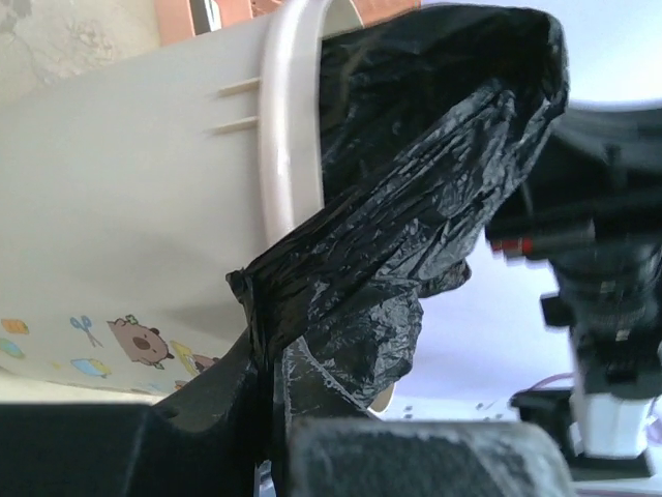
Depth estimate for pixel (427, 411), please. Tell me briefly. Close to 82.2 cm.
Determine whether pixel (188, 233) or pixel (640, 329) is closer to the camera. Answer in a sentence. Pixel (188, 233) is nearer the lens.
Depth of pixel (309, 107) from the viewer? Answer in a sentence. It's roughly 15.8 cm from the lens.
If you measured from the camera, would pixel (4, 359) or pixel (422, 339) be closer? Answer in a sentence. Pixel (4, 359) is nearer.
distance camera pixel (483, 341)
Answer in a sentence. It's about 81.3 cm away.
